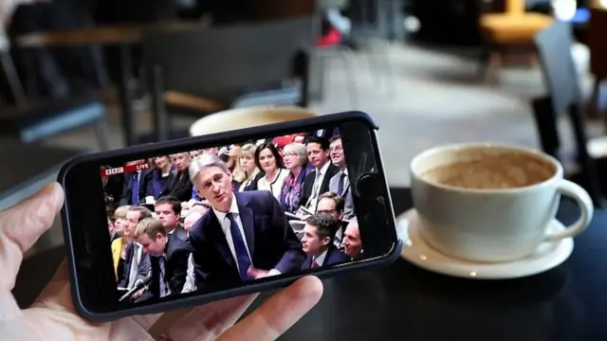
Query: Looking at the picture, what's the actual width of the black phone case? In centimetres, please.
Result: Around 7.0 cm.
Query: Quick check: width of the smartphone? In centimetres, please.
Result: Around 6.9 cm.
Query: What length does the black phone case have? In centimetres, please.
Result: Around 13.9 cm.
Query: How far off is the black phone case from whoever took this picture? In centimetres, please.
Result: Around 47.2 cm.
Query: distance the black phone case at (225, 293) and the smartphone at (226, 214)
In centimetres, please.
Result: Around 3.5 cm.
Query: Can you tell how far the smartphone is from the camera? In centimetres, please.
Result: Around 48.4 cm.
